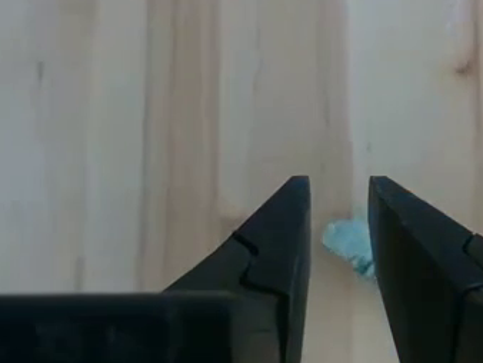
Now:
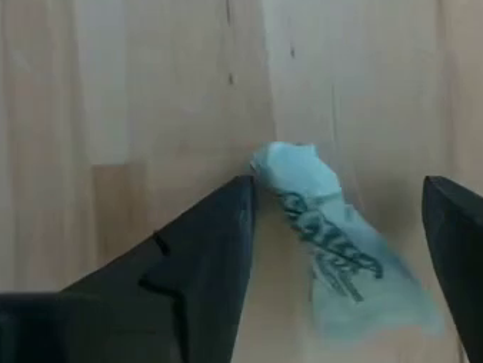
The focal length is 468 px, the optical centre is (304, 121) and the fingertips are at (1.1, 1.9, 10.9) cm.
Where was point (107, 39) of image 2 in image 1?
[241, 125]
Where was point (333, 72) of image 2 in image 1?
[397, 164]
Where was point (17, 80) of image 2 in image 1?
[177, 146]
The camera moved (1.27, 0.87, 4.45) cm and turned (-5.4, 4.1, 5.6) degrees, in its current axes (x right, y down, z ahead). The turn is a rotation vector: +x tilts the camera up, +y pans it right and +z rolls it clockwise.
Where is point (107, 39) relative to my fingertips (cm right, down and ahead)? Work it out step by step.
Same point in image 1: (241, 125)
Lens distortion: small
Corrected for the turn = (241, 125) rotated by (5.4, -4.1, -5.6) degrees = (205, 89)
Disparity in x = 205 - 107 = 98 px
Pixels from centre = 205 - 304 = -99 px
Depth = (focal length · move right - pixels from centre · move ahead) / disparity = (468 · 1.27 - (-99) · 4.45) / 98 = (594.36 - (-440.55)) / 98 = 1034.91 / 98 = 10.6 cm
Right of the camera = (x - centre x) · depth / focal length = (107 - 304) · 10.6 / 468 = -4.5 cm
Down from the camera = (y - centre y) · depth / focal length = (39 - 121) · 10.6 / 468 = -1.9 cm
From the fingertips = (right, down, depth) - fingertips = (-4.5, -1.9, 10.6) - (1.1, 1.9, 10.9) = (-5.6, -3.8, -0.3) cm
Between the fingers? no
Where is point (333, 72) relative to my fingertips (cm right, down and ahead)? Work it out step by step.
Same point in image 1: (397, 164)
Lens distortion: small
Corrected for the turn = (397, 164) rotated by (5.4, -4.1, -5.6) degrees = (364, 112)
Disparity in y = 112 - 72 = 40 px
Pixels from centre = 112 - 121 = -9 px
Depth = (focal length · move down - pixels from centre · move ahead) / disparity = (468 · 0.87 - (-9) · 4.45) / 40 = (407.16 - (-40.05)) / 40 = 447.21 / 40 = 11.2 cm
Right of the camera = (x - centre x) · depth / focal length = (333 - 304) · 11.2 / 468 = 0.7 cm
Down from the camera = (y - centre y) · depth / focal length = (72 - 121) · 11.2 / 468 = -1.2 cm
From the fingertips = (right, down, depth) - fingertips = (0.7, -1.2, 11.2) - (1.1, 1.9, 10.9) = (-0.4, -3.1, 0.3) cm
Between the fingers? no
